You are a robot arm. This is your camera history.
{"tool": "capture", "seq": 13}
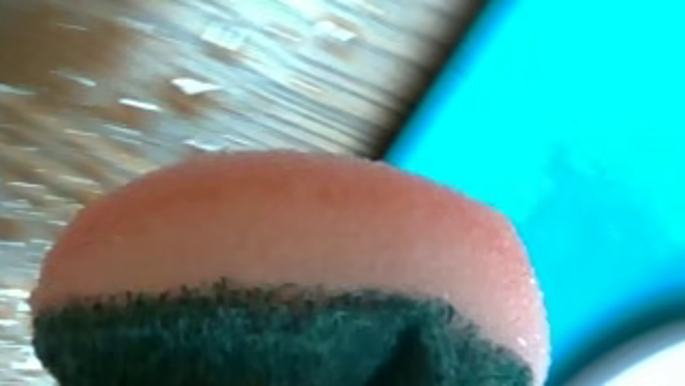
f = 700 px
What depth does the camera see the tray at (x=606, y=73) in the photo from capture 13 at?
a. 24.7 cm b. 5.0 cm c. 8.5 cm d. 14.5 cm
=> a
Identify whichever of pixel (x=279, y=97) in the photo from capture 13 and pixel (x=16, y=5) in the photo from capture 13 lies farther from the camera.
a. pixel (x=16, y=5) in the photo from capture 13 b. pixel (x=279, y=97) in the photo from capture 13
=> b
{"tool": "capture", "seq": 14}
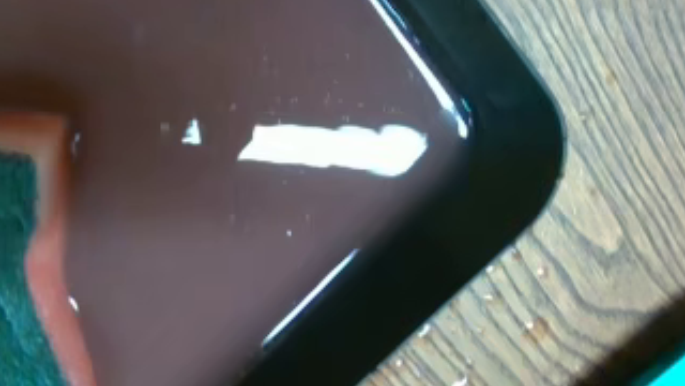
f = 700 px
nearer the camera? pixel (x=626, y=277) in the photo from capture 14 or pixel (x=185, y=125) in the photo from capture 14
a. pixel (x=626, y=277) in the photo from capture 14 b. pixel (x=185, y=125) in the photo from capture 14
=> b
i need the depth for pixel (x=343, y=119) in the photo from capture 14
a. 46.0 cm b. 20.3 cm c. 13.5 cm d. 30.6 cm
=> b
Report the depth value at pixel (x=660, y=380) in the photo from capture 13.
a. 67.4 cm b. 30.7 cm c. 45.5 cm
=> b
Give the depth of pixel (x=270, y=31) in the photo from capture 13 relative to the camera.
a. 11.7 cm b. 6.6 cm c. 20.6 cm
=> c
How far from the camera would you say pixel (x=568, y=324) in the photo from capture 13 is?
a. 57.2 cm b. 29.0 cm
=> b
